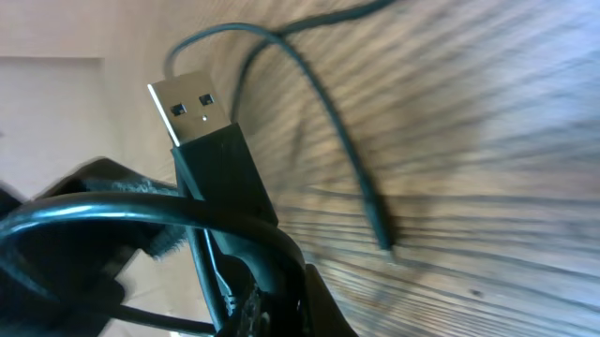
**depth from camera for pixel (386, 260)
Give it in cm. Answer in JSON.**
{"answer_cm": 14.8}

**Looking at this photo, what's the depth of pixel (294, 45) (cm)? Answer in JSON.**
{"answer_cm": 16.4}

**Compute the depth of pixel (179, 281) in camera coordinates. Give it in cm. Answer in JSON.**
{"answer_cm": 60.7}

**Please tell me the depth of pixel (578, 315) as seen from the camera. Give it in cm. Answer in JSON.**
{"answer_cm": 9.1}

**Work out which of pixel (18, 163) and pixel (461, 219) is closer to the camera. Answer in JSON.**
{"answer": "pixel (461, 219)"}

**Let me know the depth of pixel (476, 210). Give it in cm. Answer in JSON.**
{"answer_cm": 10.7}

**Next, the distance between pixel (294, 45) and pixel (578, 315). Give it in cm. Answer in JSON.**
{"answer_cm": 15.8}

